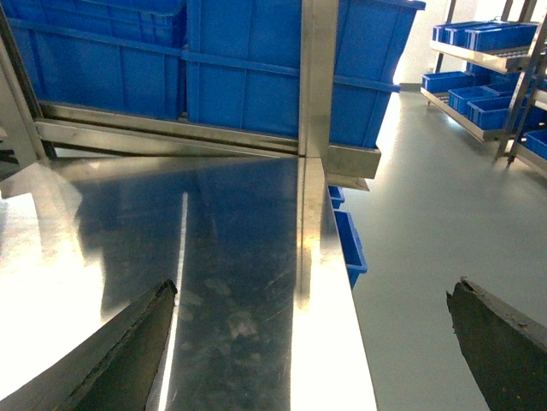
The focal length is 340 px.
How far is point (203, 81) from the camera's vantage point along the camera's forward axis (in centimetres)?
74.9

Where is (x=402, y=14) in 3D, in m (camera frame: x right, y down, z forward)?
(0.240, -0.389, 0.665)

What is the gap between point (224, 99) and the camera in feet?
2.522

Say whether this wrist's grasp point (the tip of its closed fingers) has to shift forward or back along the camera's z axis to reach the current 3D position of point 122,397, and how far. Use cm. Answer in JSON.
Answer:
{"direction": "back", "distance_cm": 2.4}

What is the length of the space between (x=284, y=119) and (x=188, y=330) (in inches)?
22.16

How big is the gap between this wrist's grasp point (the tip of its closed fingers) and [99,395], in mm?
57

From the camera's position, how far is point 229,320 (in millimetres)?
355

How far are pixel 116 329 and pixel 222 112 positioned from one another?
29.75 inches

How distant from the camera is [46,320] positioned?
35.2cm

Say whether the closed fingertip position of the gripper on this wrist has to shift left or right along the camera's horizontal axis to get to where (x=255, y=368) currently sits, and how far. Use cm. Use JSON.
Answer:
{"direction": "left", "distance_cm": 3.0}

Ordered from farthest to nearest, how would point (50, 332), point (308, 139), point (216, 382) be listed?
point (308, 139)
point (50, 332)
point (216, 382)

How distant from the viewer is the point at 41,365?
308 mm

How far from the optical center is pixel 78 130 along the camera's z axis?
0.733 metres

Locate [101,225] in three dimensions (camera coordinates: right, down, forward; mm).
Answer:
(-265, 18, 509)

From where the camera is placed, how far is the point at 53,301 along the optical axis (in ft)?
1.229

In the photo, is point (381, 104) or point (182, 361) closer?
point (182, 361)

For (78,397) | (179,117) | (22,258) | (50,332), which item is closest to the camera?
(78,397)

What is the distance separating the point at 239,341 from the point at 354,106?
0.604 m

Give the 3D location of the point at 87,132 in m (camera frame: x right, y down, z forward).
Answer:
(-0.412, -0.174, 0.735)

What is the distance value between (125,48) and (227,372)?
2.467 feet

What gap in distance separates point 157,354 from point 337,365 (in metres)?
0.253

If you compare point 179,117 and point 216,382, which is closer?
point 216,382

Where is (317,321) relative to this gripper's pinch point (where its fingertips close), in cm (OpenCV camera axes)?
(3.1, 8.9, 25.3)

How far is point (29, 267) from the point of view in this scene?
0.424 metres

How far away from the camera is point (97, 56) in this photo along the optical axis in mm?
774

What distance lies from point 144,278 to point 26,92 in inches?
22.35
